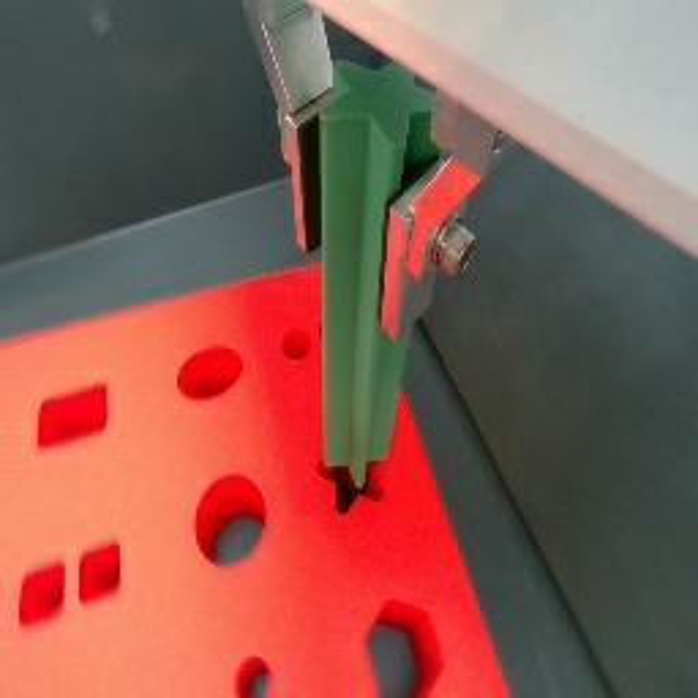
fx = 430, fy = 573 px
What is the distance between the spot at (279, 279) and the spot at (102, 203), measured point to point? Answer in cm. around 17.4 cm
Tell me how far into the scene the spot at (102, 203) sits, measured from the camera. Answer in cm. around 34.7 cm
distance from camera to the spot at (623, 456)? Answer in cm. around 24.1 cm
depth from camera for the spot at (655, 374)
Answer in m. around 0.235 m
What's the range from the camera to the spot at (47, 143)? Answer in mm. around 311 mm
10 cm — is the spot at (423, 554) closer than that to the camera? no
